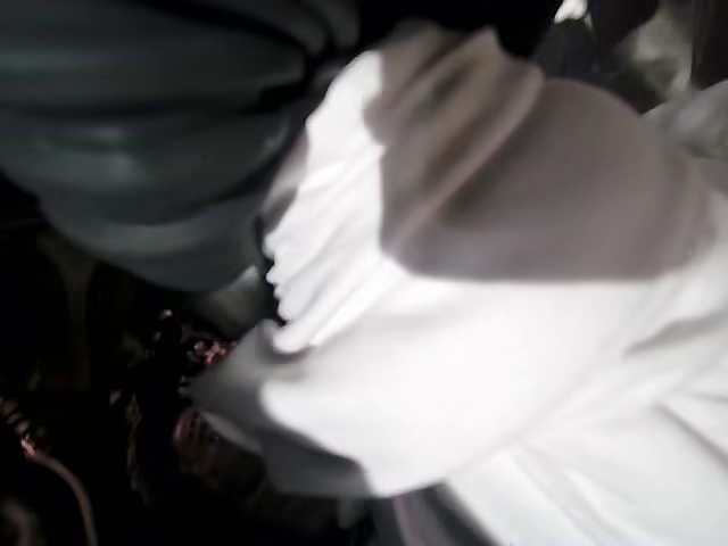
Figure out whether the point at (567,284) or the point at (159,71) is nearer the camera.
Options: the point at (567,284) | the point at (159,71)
the point at (159,71)
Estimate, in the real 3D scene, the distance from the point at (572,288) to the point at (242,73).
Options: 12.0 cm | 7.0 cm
7.0 cm
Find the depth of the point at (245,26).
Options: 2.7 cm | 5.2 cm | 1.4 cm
5.2 cm
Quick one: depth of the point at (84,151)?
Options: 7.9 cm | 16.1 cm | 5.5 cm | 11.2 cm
5.5 cm
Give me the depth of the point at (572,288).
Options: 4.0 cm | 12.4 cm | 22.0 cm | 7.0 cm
7.0 cm
